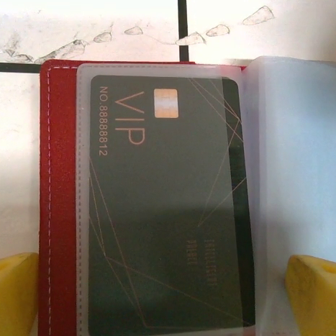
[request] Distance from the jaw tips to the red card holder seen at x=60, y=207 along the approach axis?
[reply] 0.8 centimeters or so.
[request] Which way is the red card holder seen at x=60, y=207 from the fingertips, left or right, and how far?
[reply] 3.4 centimeters left.
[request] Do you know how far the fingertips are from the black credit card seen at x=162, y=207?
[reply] Distance is 2.0 centimeters.
